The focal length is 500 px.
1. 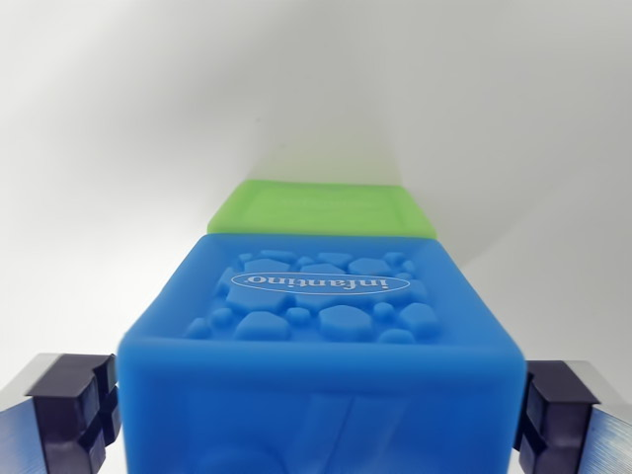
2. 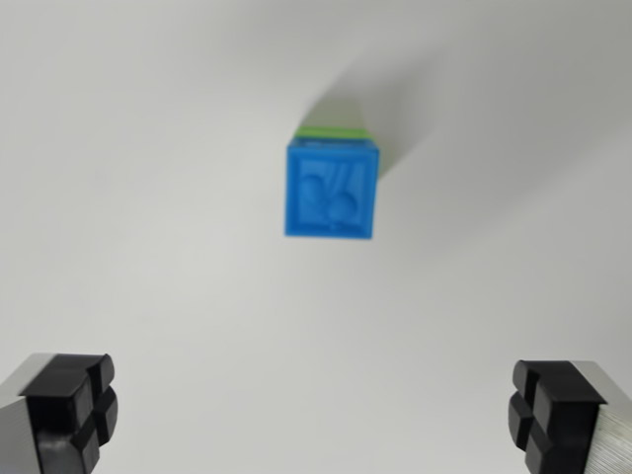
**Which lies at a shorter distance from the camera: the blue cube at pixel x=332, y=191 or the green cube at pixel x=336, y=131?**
blue cube

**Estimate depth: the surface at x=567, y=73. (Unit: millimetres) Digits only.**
369

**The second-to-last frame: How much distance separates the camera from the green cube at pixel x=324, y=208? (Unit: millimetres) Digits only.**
136

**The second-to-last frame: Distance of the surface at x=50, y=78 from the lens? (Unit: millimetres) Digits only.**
154

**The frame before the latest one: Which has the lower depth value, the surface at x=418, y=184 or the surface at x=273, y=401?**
surface at x=273, y=401

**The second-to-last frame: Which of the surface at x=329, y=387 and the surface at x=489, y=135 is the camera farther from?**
surface at x=489, y=135

